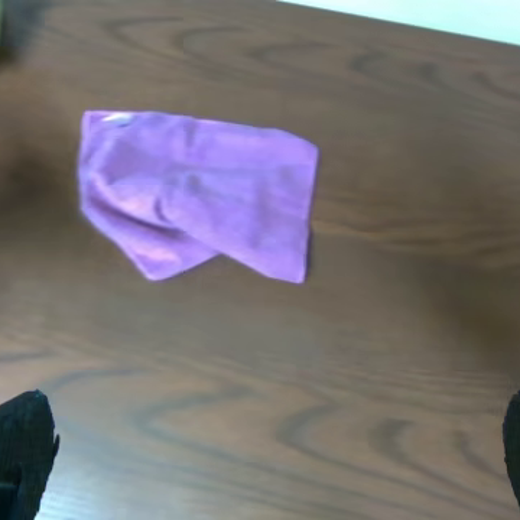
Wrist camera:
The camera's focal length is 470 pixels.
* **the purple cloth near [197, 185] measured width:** 0.25 metres
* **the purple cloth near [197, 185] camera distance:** 0.49 metres
